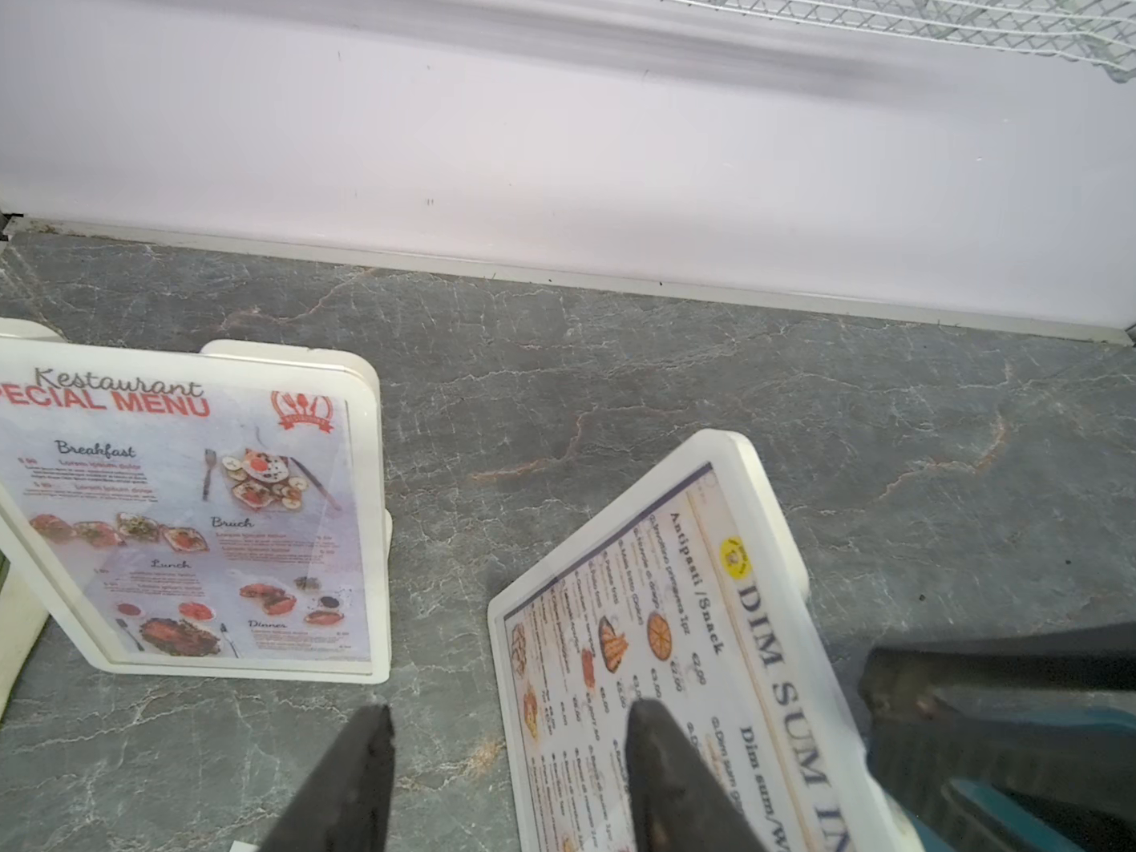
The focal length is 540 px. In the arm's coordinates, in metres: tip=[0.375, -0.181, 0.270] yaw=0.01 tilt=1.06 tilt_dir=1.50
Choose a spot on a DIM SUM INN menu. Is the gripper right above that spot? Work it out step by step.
DIM SUM INN menu: pixel (680, 620)
Spot straight below the gripper: (434, 786)
Gap right in the picture ~ 0.070 m
Gap up in the picture ~ 0.038 m
Picture right, in the arm's axes = (cos(yaw), sin(yaw)) = (cos(0.01), sin(0.01)) = (1.000, 0.010)
Picture up, in the arm's axes = (-sin(yaw), cos(yaw)) = (-0.010, 1.000)
Move = gap right * picture right + gap up * picture up = 0.070 * (1.000, 0.010) + 0.038 * (-0.010, 1.000) = (0.070, 0.039) m
Target = tip + move = (0.375, -0.181) + (0.070, 0.039) = (0.445, -0.142) m
Length of the move = sqrt(0.070**2 + 0.039**2) = 0.080 m
Lined up (within 0.02 m)? 0.080 >= 0.02, so no
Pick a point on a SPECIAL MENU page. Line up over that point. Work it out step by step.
SPECIAL MENU page: pixel (155, 522)
Spot straight below the gripper: (434, 786)
Gap right in the picture ~ -0.129 m
Gap up in the picture ~ 0.085 m
Picture right, in the arm's axes = (cos(yaw), sin(yaw)) = (cos(0.01), sin(0.01)) = (1.000, 0.010)
Picture up, in the arm's axes = (-sin(yaw), cos(yaw)) = (-0.010, 1.000)
Move = gap right * picture right + gap up * picture up = -0.129 * (1.000, 0.010) + 0.085 * (-0.010, 1.000) = (-0.130, 0.084) m
Target = tip + move = (0.375, -0.181) + (-0.130, 0.084) = (0.245, -0.097) m
Length of the move = sqrt((-0.130)**2 + 0.084**2) = 0.155 m
Lined up already (within 0.02 m)? 0.155 >= 0.02, so no
